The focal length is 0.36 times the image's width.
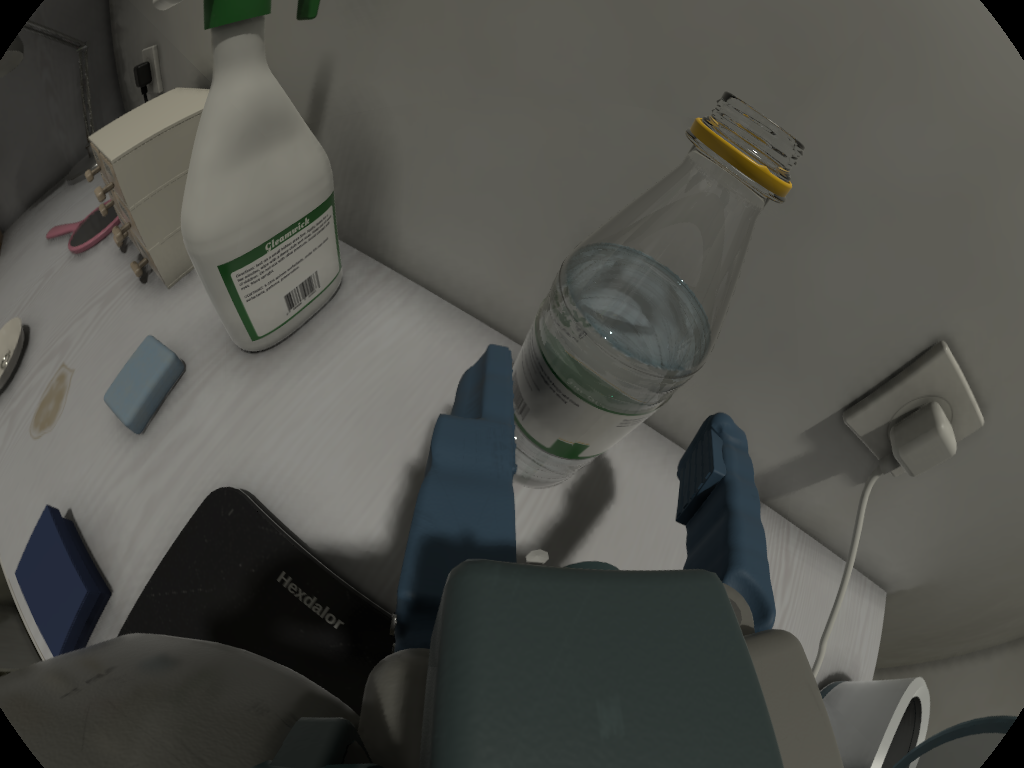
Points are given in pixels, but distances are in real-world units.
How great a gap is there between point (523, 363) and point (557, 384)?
2.5 cm

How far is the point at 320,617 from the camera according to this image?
0.14 m

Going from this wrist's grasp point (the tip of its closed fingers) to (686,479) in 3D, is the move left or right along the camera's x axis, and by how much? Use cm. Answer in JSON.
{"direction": "right", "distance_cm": 7.4}

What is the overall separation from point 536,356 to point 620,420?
0.04 meters

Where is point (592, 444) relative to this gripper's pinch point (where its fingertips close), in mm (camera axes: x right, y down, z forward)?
(37, 26, 0)

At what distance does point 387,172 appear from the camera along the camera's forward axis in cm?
21.1

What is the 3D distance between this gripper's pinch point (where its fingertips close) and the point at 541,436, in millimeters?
30

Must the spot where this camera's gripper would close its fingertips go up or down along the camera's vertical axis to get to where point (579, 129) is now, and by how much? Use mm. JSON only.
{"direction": "up", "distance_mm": 119}

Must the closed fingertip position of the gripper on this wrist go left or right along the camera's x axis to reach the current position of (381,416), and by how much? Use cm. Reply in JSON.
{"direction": "left", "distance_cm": 7.9}

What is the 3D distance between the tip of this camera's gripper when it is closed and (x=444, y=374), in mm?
105

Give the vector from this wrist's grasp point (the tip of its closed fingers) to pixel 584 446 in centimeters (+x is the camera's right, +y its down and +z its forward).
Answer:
(3.4, 2.7, 0.2)

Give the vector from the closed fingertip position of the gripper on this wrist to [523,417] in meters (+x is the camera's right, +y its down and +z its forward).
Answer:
(0.008, 0.015, 0.010)

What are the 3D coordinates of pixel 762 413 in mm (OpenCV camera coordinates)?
(164, 19, 199)

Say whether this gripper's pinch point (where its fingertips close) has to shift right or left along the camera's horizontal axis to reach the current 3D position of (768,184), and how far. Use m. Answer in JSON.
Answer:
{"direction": "right", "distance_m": 0.064}

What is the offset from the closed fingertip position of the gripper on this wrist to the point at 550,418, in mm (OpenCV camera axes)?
(19, 14, -6)

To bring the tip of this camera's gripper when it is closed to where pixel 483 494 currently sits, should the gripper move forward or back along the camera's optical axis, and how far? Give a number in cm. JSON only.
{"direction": "back", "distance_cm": 7.8}

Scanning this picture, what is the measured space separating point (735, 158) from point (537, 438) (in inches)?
5.19

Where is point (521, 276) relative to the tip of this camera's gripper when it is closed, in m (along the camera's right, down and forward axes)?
(0.009, -0.068, 0.076)

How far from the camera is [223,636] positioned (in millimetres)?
113

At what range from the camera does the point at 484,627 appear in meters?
0.02
